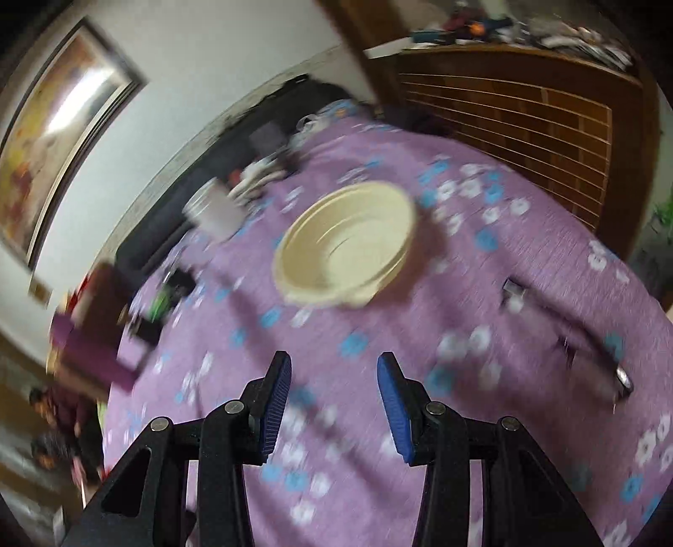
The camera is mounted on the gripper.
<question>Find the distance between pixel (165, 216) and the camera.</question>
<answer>51.2in.</answer>
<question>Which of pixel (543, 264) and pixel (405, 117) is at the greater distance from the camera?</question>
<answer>Pixel (405, 117).</answer>
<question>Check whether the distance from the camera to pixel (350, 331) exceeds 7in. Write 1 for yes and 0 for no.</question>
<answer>1</answer>
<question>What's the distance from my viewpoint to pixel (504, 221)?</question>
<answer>7.7in.</answer>
